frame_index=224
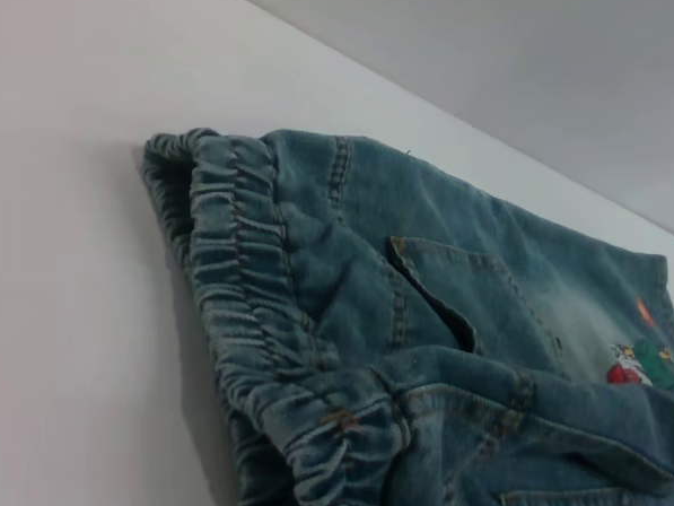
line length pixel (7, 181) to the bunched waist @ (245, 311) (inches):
3.6
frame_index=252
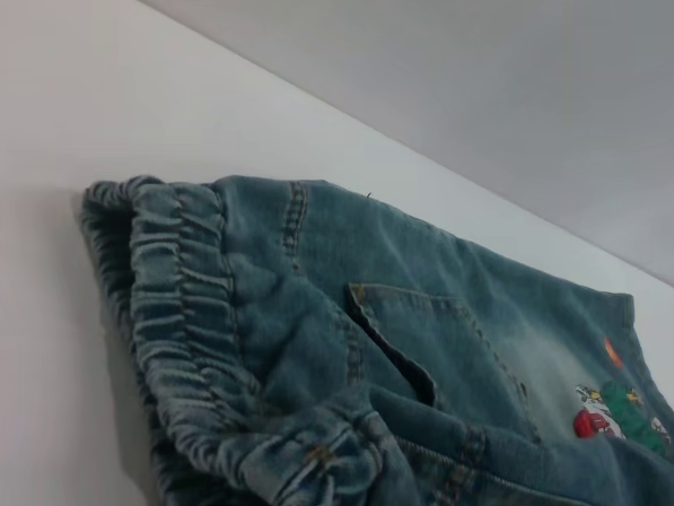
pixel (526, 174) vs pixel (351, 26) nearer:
pixel (351, 26)
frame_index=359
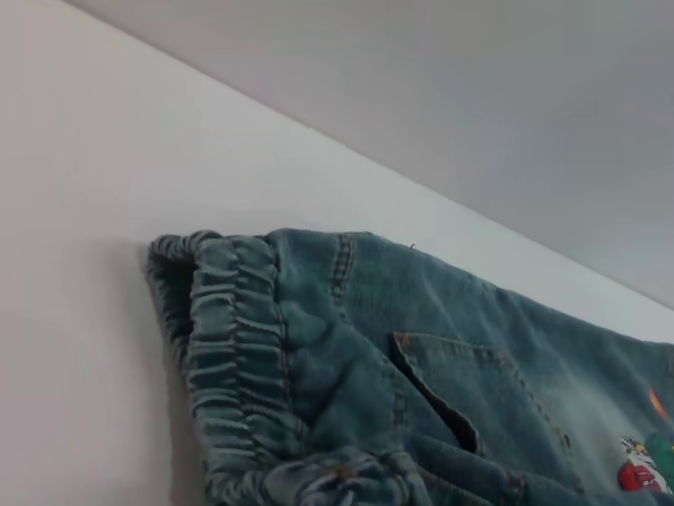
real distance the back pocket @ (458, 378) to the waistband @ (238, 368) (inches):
6.6
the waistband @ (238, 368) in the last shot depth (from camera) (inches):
10.1
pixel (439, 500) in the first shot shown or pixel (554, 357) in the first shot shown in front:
pixel (439, 500) in the first shot shown
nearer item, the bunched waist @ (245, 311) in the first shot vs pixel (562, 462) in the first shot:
bunched waist @ (245, 311) in the first shot
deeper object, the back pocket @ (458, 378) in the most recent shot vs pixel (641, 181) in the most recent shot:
pixel (641, 181) in the most recent shot
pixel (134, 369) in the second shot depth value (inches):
9.2
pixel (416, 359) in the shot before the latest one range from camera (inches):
14.1
